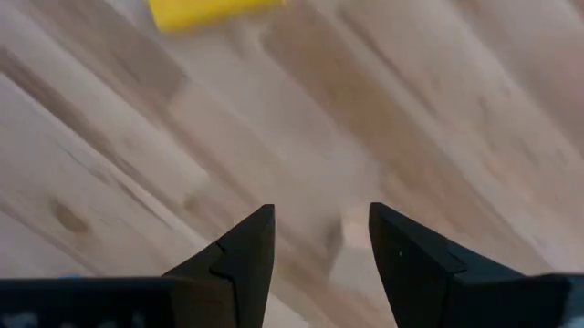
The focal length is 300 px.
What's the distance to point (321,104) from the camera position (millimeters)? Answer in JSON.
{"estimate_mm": 189}
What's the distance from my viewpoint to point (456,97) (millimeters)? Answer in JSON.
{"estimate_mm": 181}
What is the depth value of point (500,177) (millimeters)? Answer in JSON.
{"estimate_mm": 193}
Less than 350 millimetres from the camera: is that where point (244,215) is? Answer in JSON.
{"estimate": true}
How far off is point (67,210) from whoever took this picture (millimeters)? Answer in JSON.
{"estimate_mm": 225}
